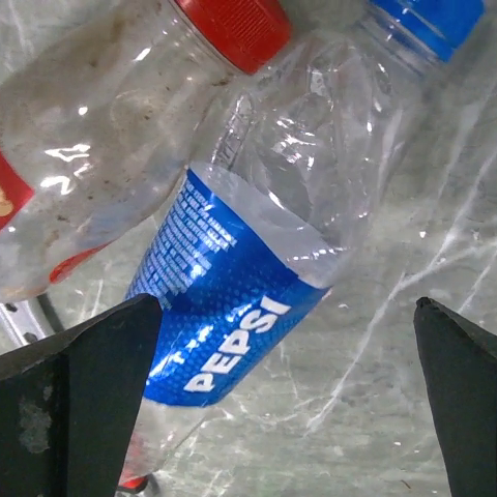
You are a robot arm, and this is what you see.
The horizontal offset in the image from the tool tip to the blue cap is 4.1 cm right.
